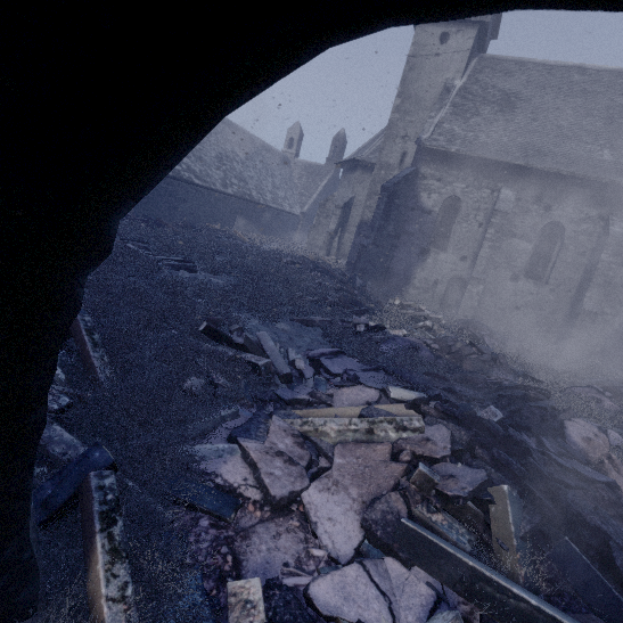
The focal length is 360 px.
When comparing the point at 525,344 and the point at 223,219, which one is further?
the point at 223,219

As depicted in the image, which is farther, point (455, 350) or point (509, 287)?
point (509, 287)

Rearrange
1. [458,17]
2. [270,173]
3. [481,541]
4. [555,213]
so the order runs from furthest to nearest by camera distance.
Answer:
[270,173]
[555,213]
[481,541]
[458,17]

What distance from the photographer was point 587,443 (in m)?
5.10

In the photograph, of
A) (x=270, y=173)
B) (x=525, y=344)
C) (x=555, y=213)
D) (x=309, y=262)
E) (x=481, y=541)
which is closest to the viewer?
(x=481, y=541)

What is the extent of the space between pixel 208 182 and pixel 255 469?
23.2 meters

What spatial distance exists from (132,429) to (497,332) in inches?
541

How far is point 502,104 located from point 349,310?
47.3ft

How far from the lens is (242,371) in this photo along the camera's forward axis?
195 inches

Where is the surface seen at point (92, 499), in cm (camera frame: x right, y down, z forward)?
(-130, 112, 220)

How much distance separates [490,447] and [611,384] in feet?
24.4

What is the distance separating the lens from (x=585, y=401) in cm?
802

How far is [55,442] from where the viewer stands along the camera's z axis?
2.83 meters

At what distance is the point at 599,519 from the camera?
294cm

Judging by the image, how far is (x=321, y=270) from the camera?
17043 mm

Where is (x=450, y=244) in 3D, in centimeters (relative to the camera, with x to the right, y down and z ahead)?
(655, -316, 1701)

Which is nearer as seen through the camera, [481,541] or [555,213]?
[481,541]

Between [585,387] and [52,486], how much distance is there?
34.0 feet

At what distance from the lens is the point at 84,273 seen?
1.41 m

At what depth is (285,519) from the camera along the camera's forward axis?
312 cm

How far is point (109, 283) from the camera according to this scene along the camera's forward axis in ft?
21.8

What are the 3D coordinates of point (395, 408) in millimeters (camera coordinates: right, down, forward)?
(1071, 1227, 4591)

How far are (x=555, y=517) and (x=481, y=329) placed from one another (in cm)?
977
